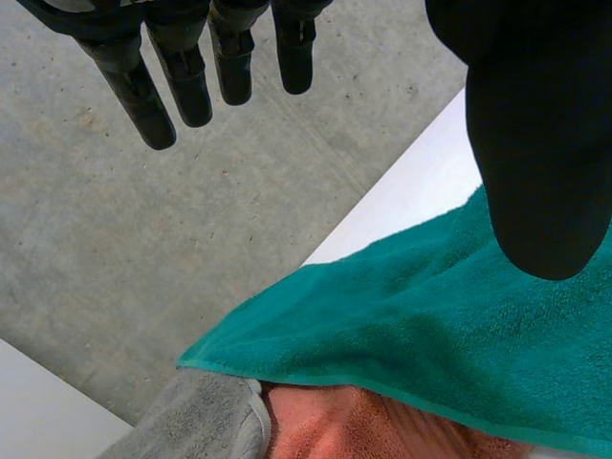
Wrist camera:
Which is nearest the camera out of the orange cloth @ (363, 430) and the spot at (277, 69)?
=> the orange cloth @ (363, 430)
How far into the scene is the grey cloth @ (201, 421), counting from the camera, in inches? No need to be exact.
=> around 11 in
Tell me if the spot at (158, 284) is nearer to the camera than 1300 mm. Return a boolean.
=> true
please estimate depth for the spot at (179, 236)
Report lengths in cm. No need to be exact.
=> around 62 cm
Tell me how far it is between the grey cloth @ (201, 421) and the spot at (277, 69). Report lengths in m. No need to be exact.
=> around 0.56 m
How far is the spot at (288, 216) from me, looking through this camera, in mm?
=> around 672 mm
